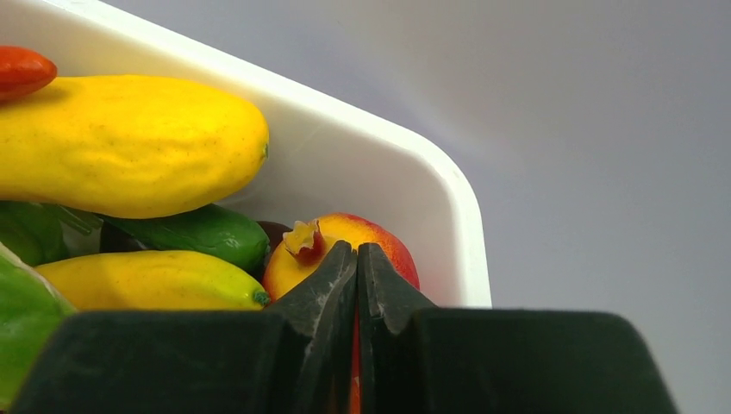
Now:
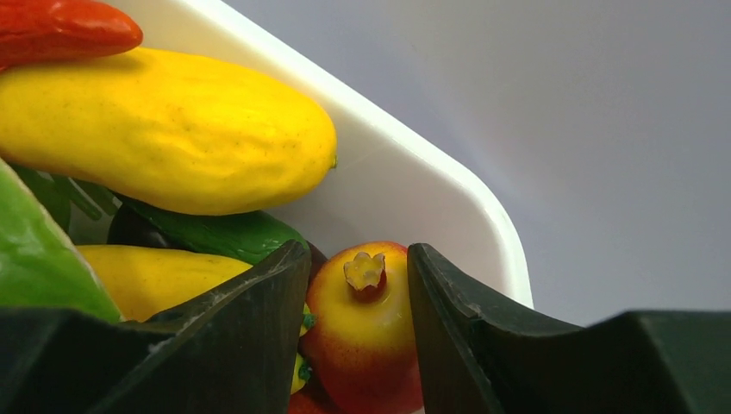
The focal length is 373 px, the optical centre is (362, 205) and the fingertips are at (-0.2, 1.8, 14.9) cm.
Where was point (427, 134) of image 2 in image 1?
[367, 105]
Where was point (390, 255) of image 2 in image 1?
[333, 222]
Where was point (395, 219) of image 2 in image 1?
[354, 190]
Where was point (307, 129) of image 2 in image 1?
[226, 125]
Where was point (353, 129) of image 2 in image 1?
[290, 115]
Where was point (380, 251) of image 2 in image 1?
[322, 223]
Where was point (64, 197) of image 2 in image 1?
[53, 218]
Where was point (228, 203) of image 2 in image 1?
[166, 204]
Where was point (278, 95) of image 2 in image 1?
[197, 97]
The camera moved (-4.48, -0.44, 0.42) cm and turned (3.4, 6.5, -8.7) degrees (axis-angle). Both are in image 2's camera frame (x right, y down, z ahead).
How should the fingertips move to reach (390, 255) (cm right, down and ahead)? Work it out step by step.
In image 1: (333, 222)
Lens distortion: small
Corrected for the turn = (333, 222) rotated by (-3.4, -6.5, 8.7) degrees = (286, 237)
Shift in x = 286 - 390 = -104 px
Pixels from centre = 286 - 362 = -76 px
Depth = (focal length * move right - pixels from centre * move ahead) / shift = (373 * (-4.48) - (-76) * 0.42) / (-104) = (-1671.04 - (-31.92)) / (-104) = -1639.12 / (-104) = 15.8 cm
Right of the camera = (x - centre x) * depth / focal length = (390 - 362) * 15.8 / 373 = 1.2 cm
Down from the camera = (y - centre y) * depth / focal length = (255 - 205) * 15.8 / 373 = 2.1 cm
Offset = (right, down, depth) - fingertips = (1.2, 2.1, 15.8) - (-0.2, 1.8, 14.9) = (1.4, 0.3, 0.9) cm
Between the fingers? yes
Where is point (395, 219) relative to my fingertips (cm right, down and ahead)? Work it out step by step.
In image 1: (354, 190)
Lens distortion: small
Corrected for the turn = (354, 190) rotated by (-3.4, -6.5, 8.7) degrees = (312, 208)
Shift in x = 312 - 395 = -83 px
Pixels from centre = 312 - 362 = -50 px
Depth = (focal length * move right - pixels from centre * move ahead) / shift = (373 * (-4.48) - (-50) * 0.42) / (-83) = (-1671.04 - (-21)) / (-83) = -1650.04 / (-83) = 19.9 cm
Right of the camera = (x - centre x) * depth / focal length = (395 - 362) * 19.9 / 373 = 1.8 cm
Down from the camera = (y - centre y) * depth / focal length = (219 - 205) * 19.9 / 373 = 0.7 cm
Offset = (right, down, depth) - fingertips = (1.8, 0.7, 19.9) - (-0.2, 1.8, 14.9) = (2.0, -1.1, 5.0) cm
Between the fingers? no
